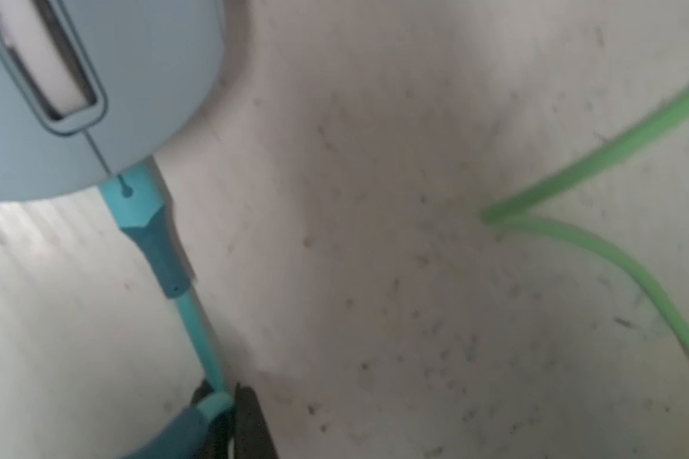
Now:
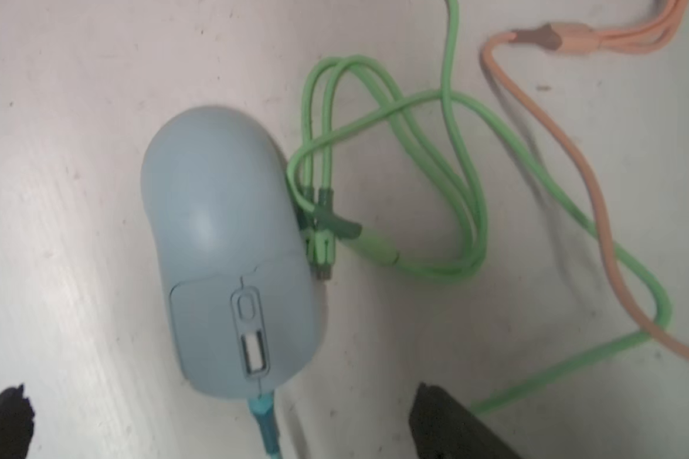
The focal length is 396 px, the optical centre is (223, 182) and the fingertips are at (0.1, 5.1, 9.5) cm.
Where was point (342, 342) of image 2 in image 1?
[311, 109]
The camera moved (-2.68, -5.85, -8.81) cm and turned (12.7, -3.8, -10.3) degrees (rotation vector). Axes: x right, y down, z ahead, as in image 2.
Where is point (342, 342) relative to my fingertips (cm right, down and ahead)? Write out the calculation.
Same point in image 1: (311, 109)
Lens distortion: small, but non-square pixels can throw off triangulation
Estimated depth ≈ 17.8 cm
Right of the camera ≈ 5.3 cm
Down from the camera ≈ 6.7 cm
From the fingertips = (right, down, depth) − fingertips = (5.3, 6.7, 17.8) − (0.1, 5.1, 9.5) = (5.2, 1.6, 8.3) cm
Is that point where the fingertips would close? no
